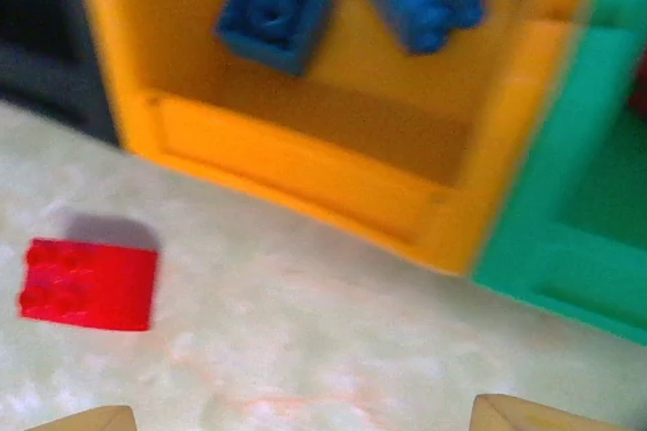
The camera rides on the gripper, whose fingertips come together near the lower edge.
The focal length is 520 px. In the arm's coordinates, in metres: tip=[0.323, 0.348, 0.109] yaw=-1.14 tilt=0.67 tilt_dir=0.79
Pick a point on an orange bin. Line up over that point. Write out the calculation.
Orange bin: at (390, 145)
Going straight down, the gripper lands at: (372, 374)
Gap right in the image ~ 0.011 m
Gap up in the image ~ 0.080 m
Image right, in the arm's axes = (cos(yaw), sin(yaw)) = (cos(-1.14), sin(-1.14)) = (0.418, -0.909)
Image up, in the arm's axes = (-sin(yaw), cos(yaw)) = (0.909, 0.418)
Move = gap right * image right + gap up * image up = 0.011 * (0.418, -0.909) + 0.080 * (0.909, 0.418) = (0.077, 0.023) m
Target = tip + move = (0.323, 0.348) + (0.077, 0.023) = (0.400, 0.371) m
Distance to move = sqrt(0.077**2 + 0.023**2) = 0.080 m
Lined up already (within 0.02 m)? 0.080 >= 0.02, so no
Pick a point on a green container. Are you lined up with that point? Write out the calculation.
Green container: at (602, 240)
Going straight down, the gripper lands at: (372, 374)
Gap right in the image ~ 0.065 m
Gap up in the image ~ 0.036 m
Image right, in the arm's axes = (cos(yaw), sin(yaw)) = (cos(-1.14), sin(-1.14)) = (0.418, -0.909)
Image up, in the arm's axes = (-sin(yaw), cos(yaw)) = (0.909, 0.418)
Move = gap right * image right + gap up * image up = 0.065 * (0.418, -0.909) + 0.036 * (0.909, 0.418) = (0.060, -0.044) m
Target = tip + move = (0.323, 0.348) + (0.060, -0.044) = (0.383, 0.304) m
Distance to move = sqrt(0.060**2 + (-0.044)**2) = 0.074 m
Lined up (within 0.02 m)? 0.074 >= 0.02, so no
